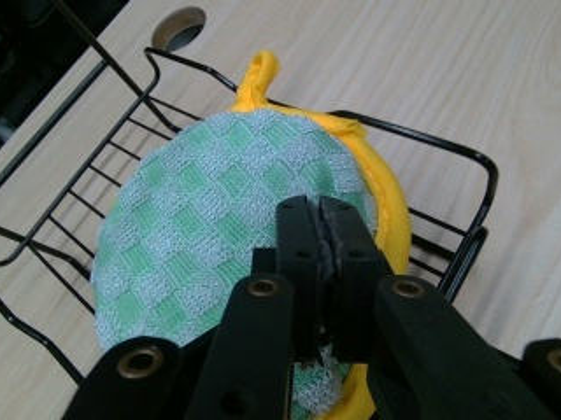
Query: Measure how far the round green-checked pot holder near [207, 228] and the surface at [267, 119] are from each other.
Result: 4.5 centimeters
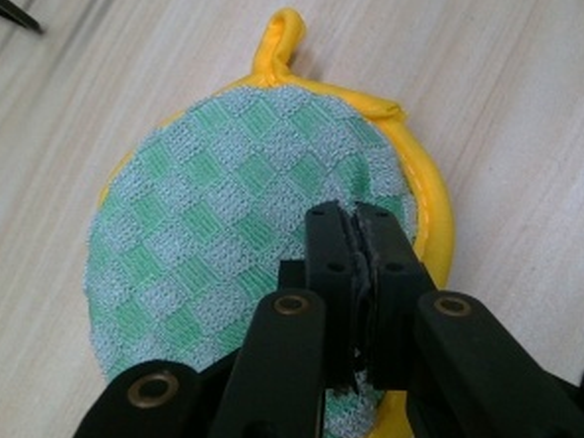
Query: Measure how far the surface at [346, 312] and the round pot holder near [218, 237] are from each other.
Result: 4.8 centimeters
